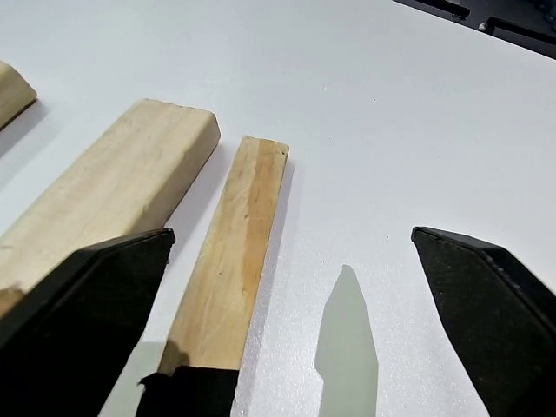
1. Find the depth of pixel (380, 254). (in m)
0.129 metres
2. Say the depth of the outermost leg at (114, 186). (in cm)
11.1 centimetres
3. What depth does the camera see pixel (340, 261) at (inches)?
4.9 inches
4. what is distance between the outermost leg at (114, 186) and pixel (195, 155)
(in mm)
38 millimetres
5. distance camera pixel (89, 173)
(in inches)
4.5 inches
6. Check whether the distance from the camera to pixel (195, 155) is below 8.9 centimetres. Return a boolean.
False
